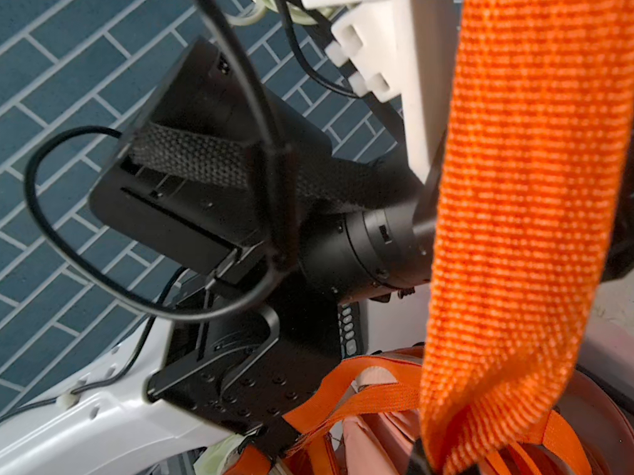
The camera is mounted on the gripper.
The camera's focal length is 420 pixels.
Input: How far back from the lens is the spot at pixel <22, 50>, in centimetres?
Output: 58.1 cm.
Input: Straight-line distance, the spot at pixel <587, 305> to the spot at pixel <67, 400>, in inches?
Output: 9.4 in.
